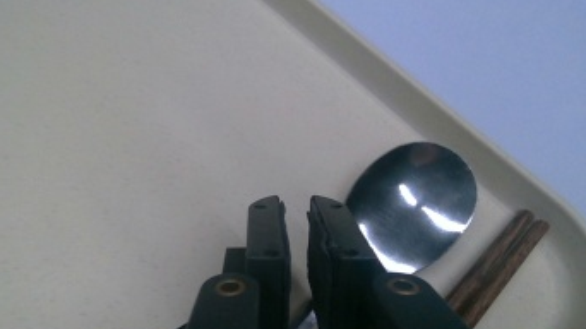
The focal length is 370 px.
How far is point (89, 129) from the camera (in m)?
0.14
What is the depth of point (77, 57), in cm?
14.7
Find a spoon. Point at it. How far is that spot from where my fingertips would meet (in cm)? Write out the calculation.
Where the fingertips would meet: at (292, 225), depth ~ 11.2 cm
Spoon: at (412, 199), depth ~ 11.7 cm
Ahead = object depth - fingertip depth = 11.7 - 11.2 = 0.5 cm
Right of the fingertips ~ 3.8 cm
Down from the fingertips ~ -0.8 cm
Straight-line distance = sqrt(ahead**2 + right**2 + down**2) = sqrt(0.5**2 + 3.8**2 + (-0.8)**2) = 3.9 cm
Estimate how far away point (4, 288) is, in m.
0.11
